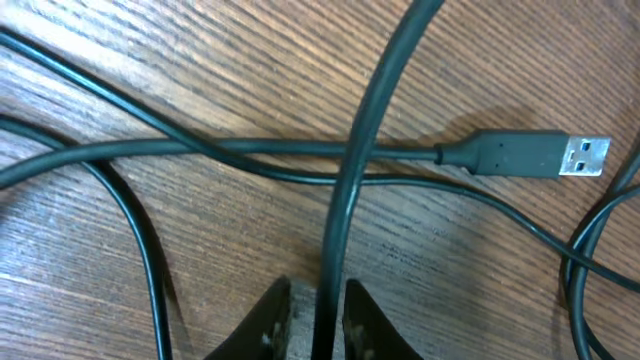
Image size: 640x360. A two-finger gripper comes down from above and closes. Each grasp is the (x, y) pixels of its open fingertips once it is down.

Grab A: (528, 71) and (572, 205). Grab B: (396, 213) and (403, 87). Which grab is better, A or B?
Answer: A

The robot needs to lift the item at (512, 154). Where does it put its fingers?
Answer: [[501, 208], [516, 92]]

